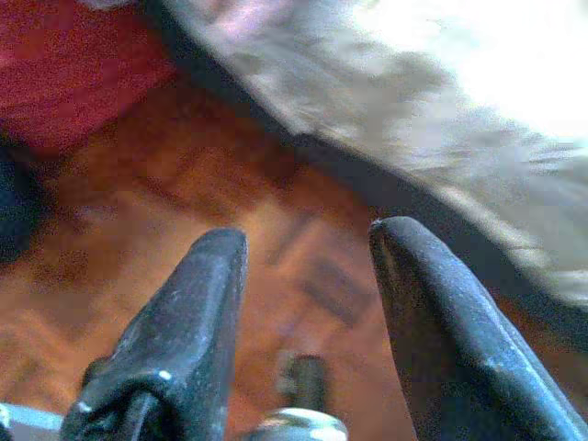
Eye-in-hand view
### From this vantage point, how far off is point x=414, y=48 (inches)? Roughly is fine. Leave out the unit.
9

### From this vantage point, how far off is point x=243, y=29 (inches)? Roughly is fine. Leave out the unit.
11

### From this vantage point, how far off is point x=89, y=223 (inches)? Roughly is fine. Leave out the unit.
32

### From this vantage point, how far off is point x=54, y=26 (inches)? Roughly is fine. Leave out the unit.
17

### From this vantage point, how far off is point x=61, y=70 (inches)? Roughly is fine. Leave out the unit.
19

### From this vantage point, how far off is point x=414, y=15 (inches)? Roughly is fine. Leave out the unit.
9

